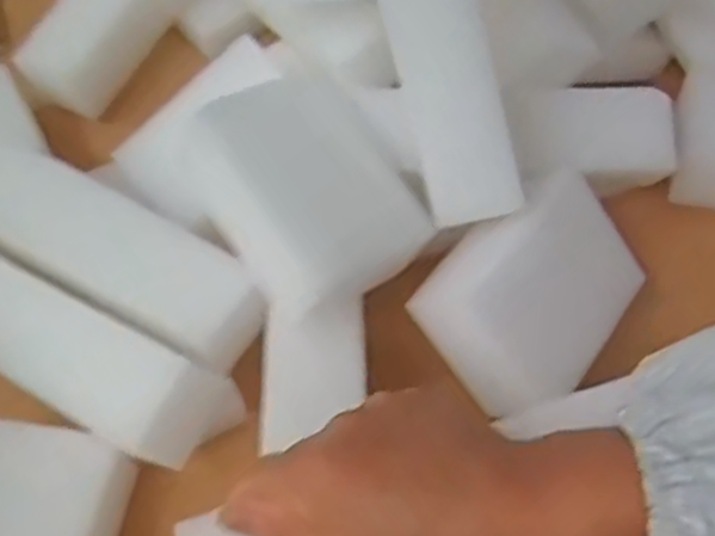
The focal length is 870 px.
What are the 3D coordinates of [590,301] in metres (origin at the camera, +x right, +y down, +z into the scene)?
(0.124, 0.018, 0.464)

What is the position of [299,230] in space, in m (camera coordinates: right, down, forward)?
(-0.029, -0.019, 0.439)

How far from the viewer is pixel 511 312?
442mm

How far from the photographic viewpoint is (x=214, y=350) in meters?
0.462

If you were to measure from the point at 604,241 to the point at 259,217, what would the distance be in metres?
0.189

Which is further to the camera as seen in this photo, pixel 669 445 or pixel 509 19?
pixel 509 19

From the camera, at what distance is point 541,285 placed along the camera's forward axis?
1.474 feet

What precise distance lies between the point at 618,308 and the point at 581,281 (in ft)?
0.100

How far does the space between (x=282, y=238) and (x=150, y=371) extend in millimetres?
91

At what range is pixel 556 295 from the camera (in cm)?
45.2

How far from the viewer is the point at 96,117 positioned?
0.617 m

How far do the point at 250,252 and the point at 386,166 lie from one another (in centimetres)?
8.2

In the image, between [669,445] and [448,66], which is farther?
[448,66]

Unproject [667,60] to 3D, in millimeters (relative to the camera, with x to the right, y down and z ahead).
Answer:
(217, -145, 593)

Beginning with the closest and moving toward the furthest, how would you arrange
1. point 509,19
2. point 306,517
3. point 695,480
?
point 695,480
point 306,517
point 509,19

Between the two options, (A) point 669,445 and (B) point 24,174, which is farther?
(B) point 24,174

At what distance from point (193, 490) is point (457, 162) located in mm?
225

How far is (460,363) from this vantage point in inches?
18.24

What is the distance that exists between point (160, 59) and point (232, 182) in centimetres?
24.5

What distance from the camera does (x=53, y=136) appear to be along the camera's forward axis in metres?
0.609

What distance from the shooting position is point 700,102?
0.581 meters

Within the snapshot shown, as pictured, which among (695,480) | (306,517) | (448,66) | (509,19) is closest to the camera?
(695,480)

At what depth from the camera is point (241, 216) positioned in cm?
44.4
